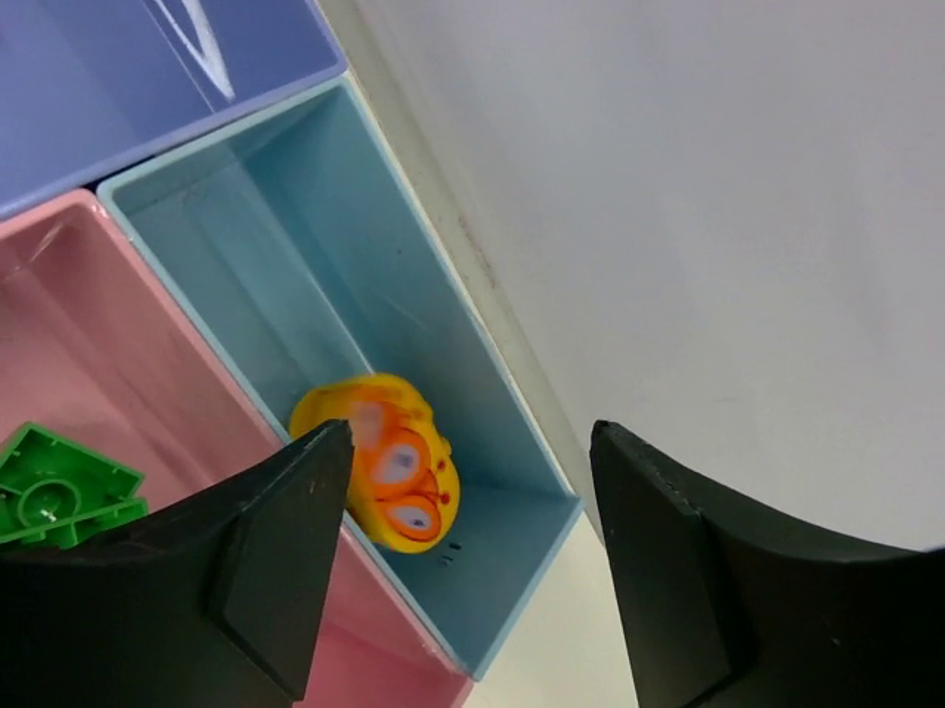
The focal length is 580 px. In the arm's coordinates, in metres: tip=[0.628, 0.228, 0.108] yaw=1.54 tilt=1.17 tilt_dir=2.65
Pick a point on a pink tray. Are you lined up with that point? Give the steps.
Pink tray: pixel (107, 365)
Spot straight below the gripper: (372, 431)
Offset right in the picture ≈ -0.061 m
Offset up in the picture ≈ 0.020 m
Picture right, in the arm's axes = (cos(yaw), sin(yaw)) = (cos(1.54), sin(1.54)) = (0.031, 1.000)
Picture up, in the arm's axes = (-sin(yaw), cos(yaw)) = (-1.000, 0.031)
Move = offset right × picture right + offset up × picture up = -0.061 × (0.031, 1.000) + 0.020 × (-1.000, 0.031) = (-0.022, -0.060) m
New position = tip + move = (0.628, 0.228) + (-0.022, -0.060) = (0.606, 0.168) m
Distance to move = √((-0.022)² + (-0.060)²) = 0.064 m
Lined up (within 0.02 m)? 0.064 ≥ 0.02, so no
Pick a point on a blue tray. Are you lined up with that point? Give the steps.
Blue tray: pixel (110, 81)
Spot straight below the gripper: (372, 431)
Offset right in the picture ≈ -0.066 m
Offset up in the picture ≈ 0.108 m
Picture right, in the arm's axes = (cos(yaw), sin(yaw)) = (cos(1.54), sin(1.54)) = (0.031, 1.000)
Picture up, in the arm's axes = (-sin(yaw), cos(yaw)) = (-1.000, 0.031)
Move = offset right × picture right + offset up × picture up = -0.066 × (0.031, 1.000) + 0.108 × (-1.000, 0.031) = (-0.110, -0.063) m
New position = tip + move = (0.628, 0.228) + (-0.110, -0.063) = (0.518, 0.165) m
Distance to move = √((-0.110)² + (-0.063)²) = 0.127 m
Lined up (within 0.02 m)? 0.127 ≥ 0.02, so no
